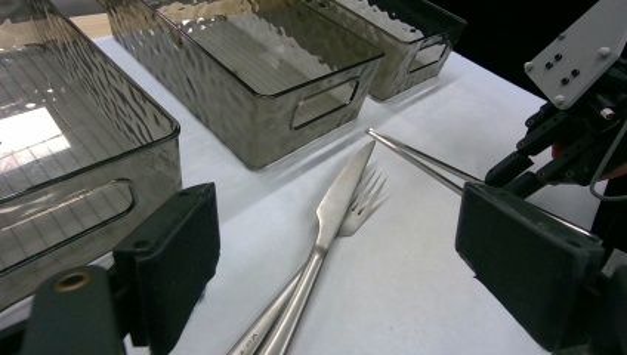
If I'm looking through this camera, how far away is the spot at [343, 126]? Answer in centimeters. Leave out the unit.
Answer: 33.9
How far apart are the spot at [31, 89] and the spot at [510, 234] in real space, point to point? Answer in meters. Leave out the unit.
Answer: 0.365
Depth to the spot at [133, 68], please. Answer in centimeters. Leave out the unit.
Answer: 32.9
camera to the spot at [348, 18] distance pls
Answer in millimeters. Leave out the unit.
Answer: 361
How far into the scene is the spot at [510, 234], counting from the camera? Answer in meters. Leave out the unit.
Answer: 0.076
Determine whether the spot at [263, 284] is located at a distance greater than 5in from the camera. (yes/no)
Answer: Yes.
